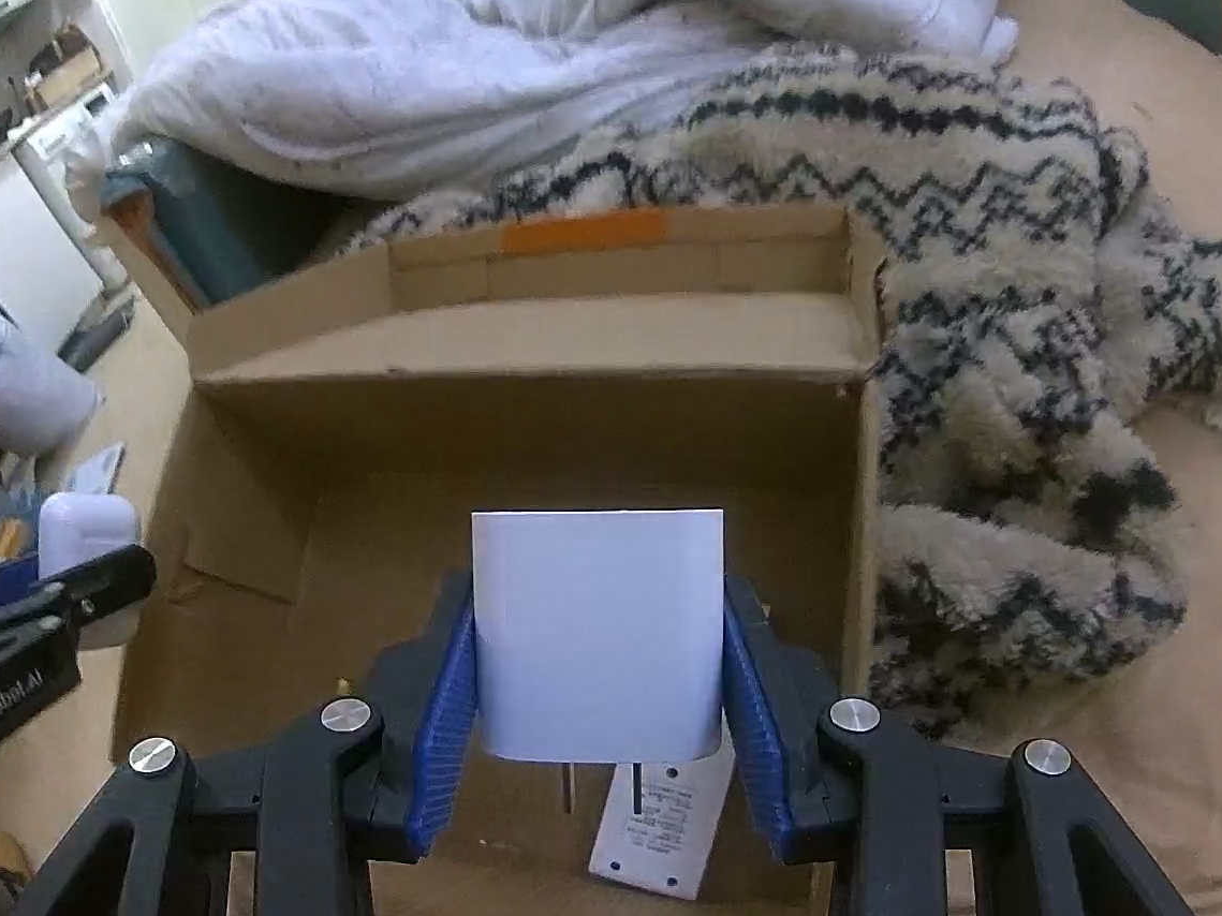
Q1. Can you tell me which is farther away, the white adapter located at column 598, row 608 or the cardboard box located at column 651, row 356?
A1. cardboard box

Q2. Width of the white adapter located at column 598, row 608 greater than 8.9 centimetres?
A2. No

